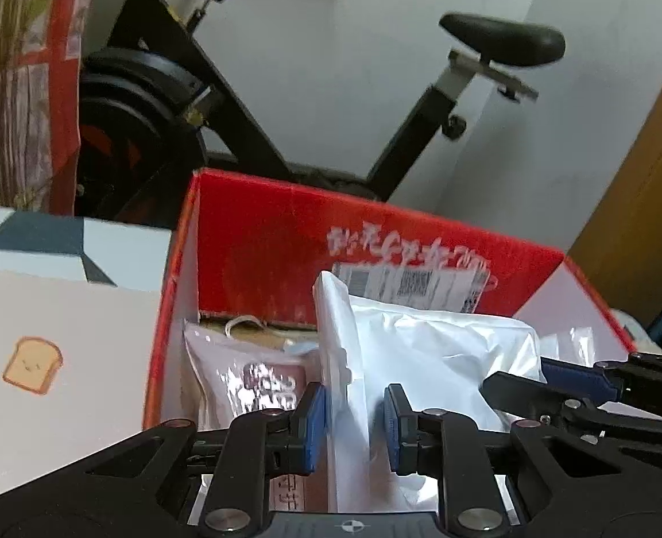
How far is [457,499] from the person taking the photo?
0.062m

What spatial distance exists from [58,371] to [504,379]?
0.910 feet

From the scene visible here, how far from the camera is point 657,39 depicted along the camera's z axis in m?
0.502

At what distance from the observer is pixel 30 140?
0.463m

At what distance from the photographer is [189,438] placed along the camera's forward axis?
8.8cm

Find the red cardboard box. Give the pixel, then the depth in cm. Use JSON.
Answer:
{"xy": [270, 243], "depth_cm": 28.5}

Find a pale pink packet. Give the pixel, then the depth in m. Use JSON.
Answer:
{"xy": [242, 370], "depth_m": 0.201}

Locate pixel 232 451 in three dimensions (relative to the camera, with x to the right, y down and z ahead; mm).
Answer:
(-21, 38, 82)

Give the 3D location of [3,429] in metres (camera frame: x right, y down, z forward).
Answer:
(-0.210, 0.097, 0.197)

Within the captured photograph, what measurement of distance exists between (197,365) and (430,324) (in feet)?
0.371

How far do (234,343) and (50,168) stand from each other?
53.4 centimetres

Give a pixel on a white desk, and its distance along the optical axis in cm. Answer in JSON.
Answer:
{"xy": [18, 393], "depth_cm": 22.1}

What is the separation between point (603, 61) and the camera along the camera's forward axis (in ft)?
2.130

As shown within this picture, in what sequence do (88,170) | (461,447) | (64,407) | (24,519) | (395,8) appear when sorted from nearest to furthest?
1. (24,519)
2. (461,447)
3. (64,407)
4. (88,170)
5. (395,8)

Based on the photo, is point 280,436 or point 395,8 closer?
point 280,436

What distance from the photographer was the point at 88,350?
0.271m

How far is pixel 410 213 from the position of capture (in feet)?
0.956

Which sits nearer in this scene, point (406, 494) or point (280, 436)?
point (280, 436)

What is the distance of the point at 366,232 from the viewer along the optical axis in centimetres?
29.1

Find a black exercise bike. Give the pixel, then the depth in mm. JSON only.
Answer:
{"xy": [224, 94], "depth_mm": 735}

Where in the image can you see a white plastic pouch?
(419, 364)

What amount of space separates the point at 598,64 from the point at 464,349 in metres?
0.811
